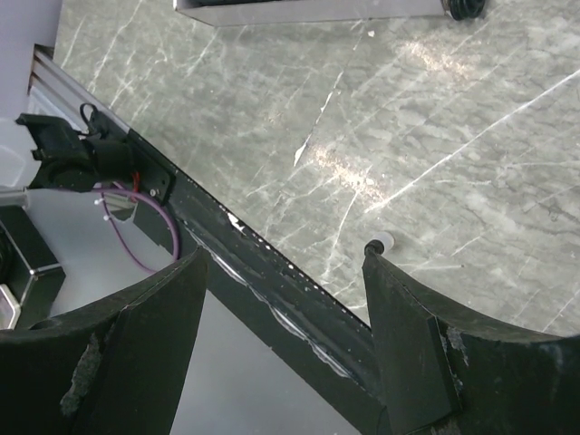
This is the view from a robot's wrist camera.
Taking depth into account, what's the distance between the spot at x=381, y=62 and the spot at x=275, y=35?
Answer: About 0.127 m
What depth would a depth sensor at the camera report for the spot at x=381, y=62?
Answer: About 0.342 m
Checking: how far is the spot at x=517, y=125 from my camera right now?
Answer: About 0.295 m
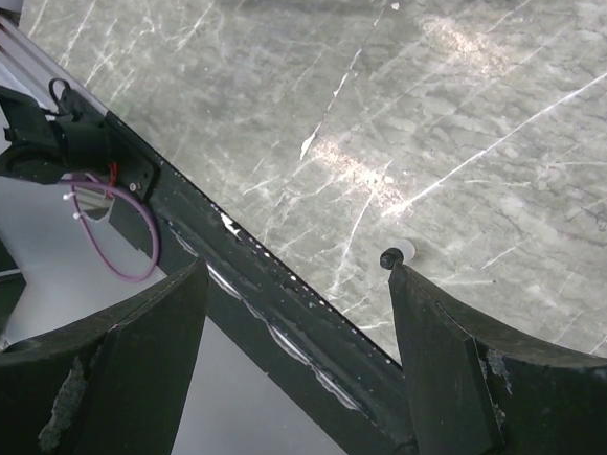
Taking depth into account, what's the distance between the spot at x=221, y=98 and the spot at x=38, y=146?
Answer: About 0.193 m
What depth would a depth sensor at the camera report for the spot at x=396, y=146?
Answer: About 0.350 m
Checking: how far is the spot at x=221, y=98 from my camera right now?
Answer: About 0.435 m
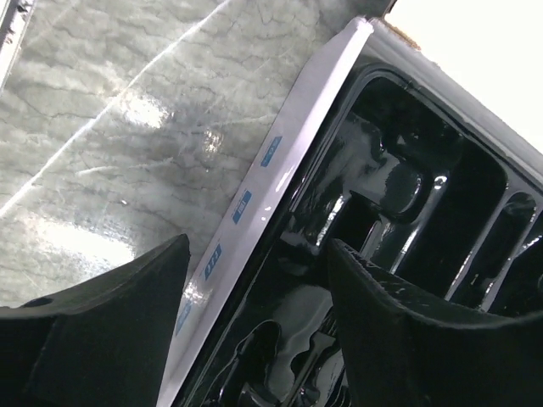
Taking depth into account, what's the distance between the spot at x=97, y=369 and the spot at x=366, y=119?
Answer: About 0.166 m
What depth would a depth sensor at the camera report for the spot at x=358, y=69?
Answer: About 0.132 m
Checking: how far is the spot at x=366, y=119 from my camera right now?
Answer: About 0.183 m
